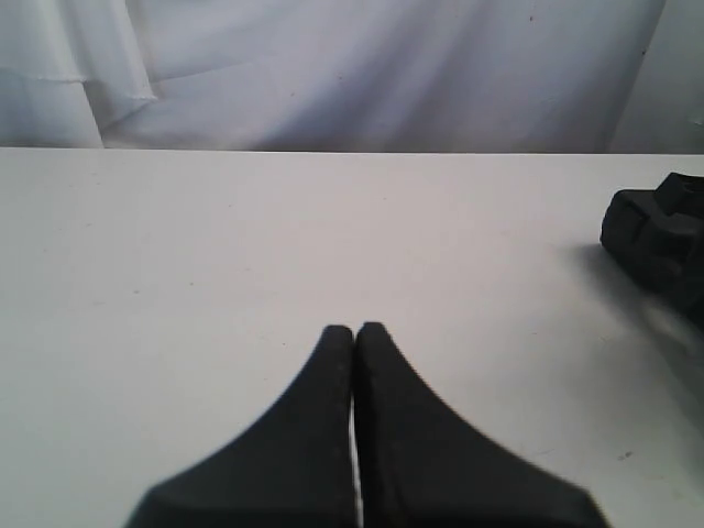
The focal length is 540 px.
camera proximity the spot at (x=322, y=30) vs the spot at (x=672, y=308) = spot at (x=672, y=308)
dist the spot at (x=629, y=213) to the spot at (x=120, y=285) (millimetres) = 422
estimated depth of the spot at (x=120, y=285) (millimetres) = 446
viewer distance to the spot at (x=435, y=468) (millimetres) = 63
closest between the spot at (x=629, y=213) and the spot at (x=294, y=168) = spot at (x=629, y=213)
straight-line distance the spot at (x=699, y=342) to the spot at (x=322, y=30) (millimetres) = 598
